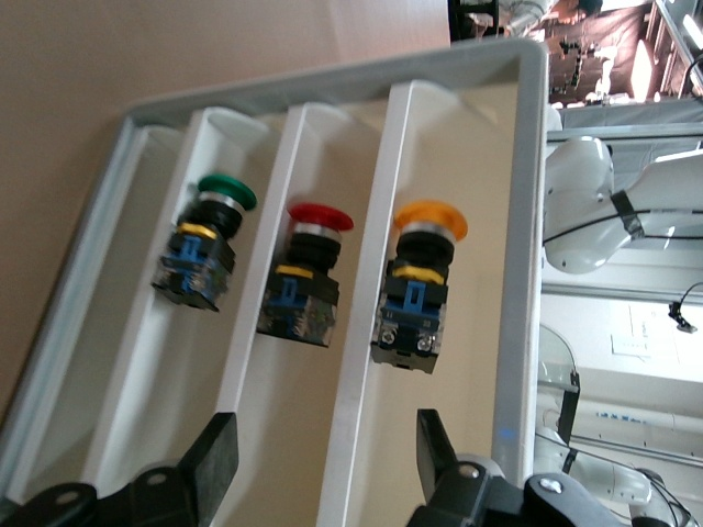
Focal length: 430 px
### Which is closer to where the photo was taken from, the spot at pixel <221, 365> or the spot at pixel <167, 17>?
The spot at pixel <221, 365>

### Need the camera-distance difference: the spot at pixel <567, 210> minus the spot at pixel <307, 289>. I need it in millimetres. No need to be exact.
559 mm

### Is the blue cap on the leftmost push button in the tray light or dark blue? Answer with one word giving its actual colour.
Green

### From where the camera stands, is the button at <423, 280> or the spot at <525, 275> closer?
The spot at <525, 275>

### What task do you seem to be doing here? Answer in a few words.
Sorting or picking push buttons in a divided tray

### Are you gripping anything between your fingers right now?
No, there is nothing between your fingers.

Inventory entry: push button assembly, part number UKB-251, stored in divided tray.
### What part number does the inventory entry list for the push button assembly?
The listed part number is UKB-251.

